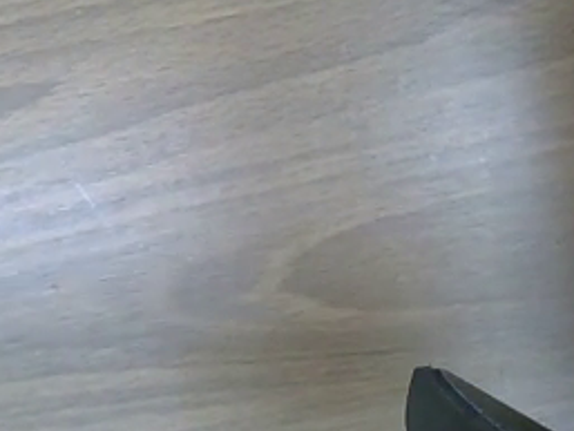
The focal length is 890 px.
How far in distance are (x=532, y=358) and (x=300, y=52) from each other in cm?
10.4

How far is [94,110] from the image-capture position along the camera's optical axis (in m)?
0.253

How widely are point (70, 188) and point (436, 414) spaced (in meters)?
0.149

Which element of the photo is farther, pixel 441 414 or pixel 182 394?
pixel 182 394

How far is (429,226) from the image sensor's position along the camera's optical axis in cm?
24.6

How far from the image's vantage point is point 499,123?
24.5 cm

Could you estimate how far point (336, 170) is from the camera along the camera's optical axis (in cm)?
24.8

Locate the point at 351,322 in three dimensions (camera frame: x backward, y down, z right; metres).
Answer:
(-0.247, 0.030, 0.017)

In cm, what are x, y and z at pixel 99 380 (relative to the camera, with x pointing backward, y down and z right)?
(-25.2, 4.8, -5.5)

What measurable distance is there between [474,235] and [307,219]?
0.045 metres

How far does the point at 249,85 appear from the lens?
0.250m

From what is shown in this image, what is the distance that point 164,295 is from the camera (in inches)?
9.89

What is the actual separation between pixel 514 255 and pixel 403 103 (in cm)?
5.1

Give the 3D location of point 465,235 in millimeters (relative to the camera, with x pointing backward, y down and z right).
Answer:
(-245, 6, 47)

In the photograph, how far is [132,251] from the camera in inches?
9.92

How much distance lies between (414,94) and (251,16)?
50 mm

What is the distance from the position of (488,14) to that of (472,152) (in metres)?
0.037

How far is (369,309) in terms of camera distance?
24.7 cm

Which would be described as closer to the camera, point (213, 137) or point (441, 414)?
point (441, 414)

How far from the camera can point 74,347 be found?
0.830 ft
